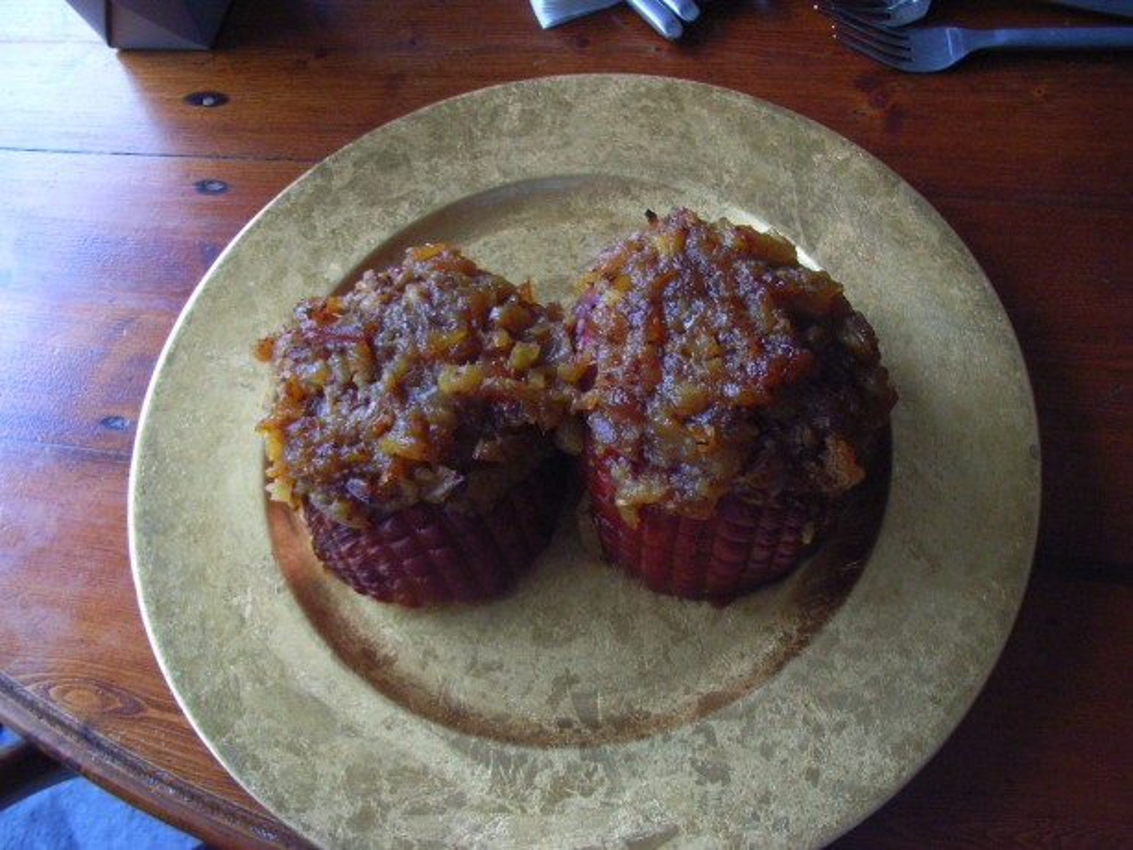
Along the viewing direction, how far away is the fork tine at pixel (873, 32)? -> 53.3 centimetres
